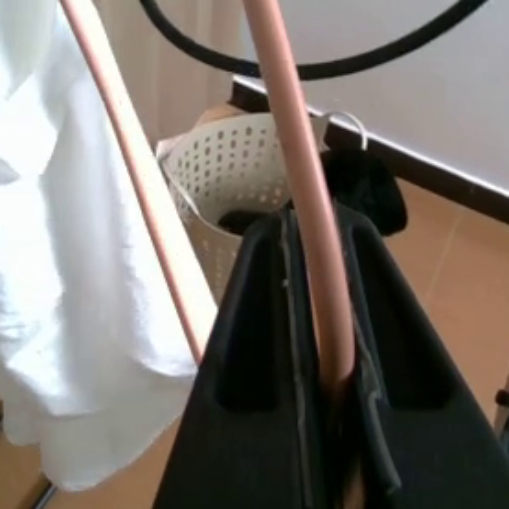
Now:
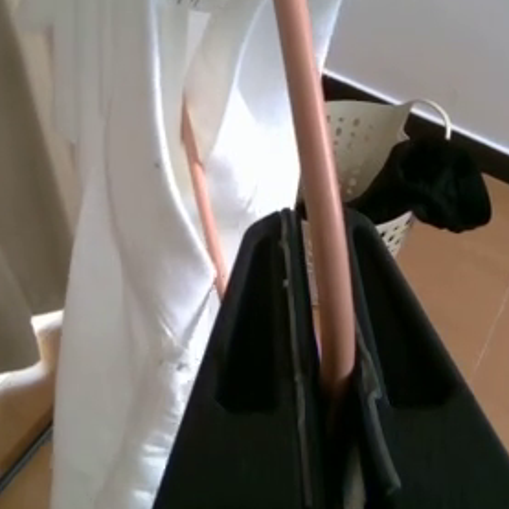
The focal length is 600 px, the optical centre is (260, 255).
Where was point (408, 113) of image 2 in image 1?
[328, 123]
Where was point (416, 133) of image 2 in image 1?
[335, 143]
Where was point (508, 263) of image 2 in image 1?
[428, 266]
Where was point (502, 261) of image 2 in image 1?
[423, 264]
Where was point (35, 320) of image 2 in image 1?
out of view
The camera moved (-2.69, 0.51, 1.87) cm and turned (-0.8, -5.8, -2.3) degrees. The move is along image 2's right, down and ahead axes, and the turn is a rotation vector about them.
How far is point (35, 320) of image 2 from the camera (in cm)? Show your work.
In image 1: out of view, so can't triangulate
Estimated depth ≈ 125.5 cm
